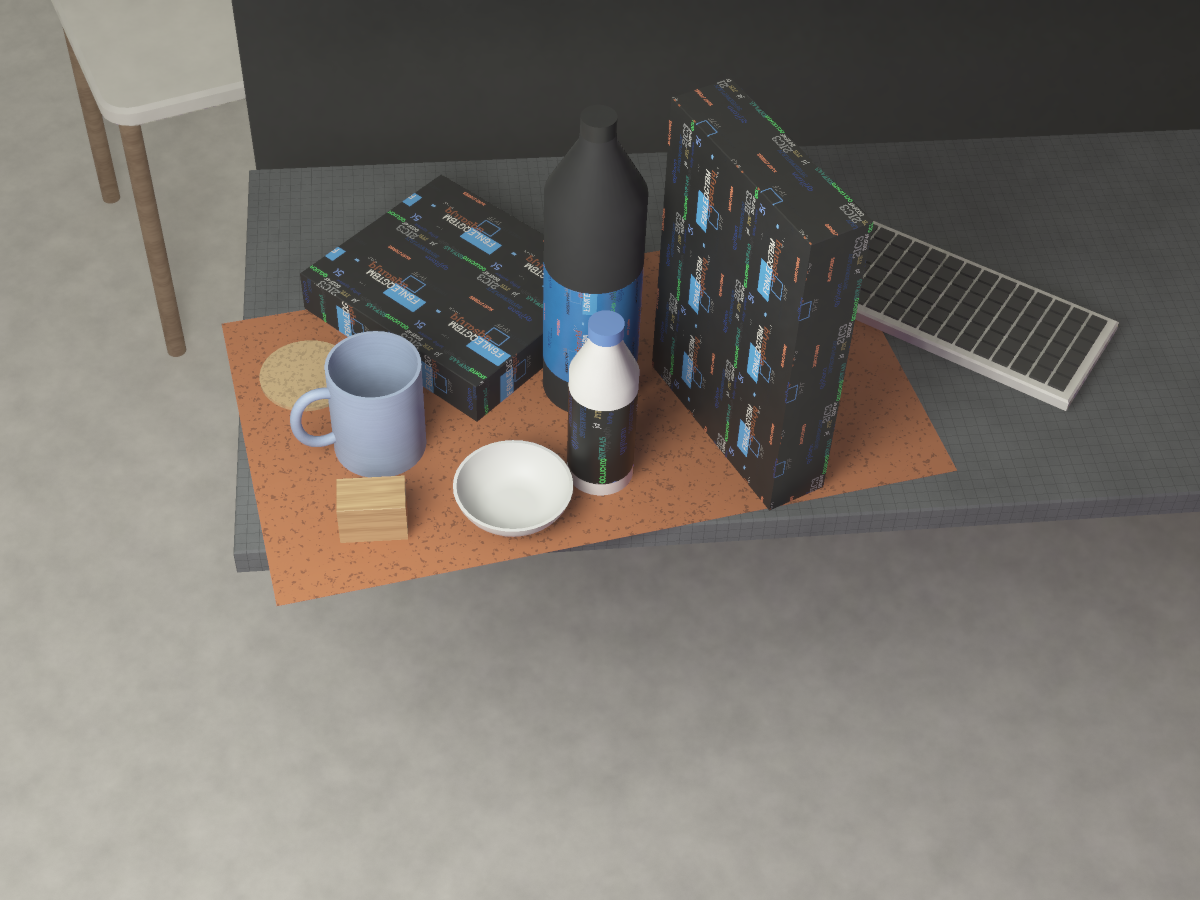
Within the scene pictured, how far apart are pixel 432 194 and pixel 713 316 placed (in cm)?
38.4

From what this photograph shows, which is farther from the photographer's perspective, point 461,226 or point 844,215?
point 461,226

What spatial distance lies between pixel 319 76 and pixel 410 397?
1.927 ft

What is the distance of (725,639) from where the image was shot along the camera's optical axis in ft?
7.717

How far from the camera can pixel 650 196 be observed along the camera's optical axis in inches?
72.98

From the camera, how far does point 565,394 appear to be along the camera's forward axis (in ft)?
5.351

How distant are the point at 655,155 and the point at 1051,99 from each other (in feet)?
1.716

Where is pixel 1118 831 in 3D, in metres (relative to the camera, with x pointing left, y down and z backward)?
(-0.635, 0.467, -2.179)

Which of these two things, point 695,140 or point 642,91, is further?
point 642,91

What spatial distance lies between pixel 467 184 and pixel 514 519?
458 millimetres

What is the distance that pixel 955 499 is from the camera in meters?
1.591

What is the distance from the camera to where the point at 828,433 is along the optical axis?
60.50 inches

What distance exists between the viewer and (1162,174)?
6.241ft

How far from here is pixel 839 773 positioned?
7.288ft

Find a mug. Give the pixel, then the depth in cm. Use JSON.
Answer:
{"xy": [368, 422], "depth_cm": 153.2}

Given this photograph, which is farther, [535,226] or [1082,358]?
[535,226]

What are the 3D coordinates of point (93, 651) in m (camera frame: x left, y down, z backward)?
(0.657, 0.261, -2.310)

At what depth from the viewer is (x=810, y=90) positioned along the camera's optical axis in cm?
205.2
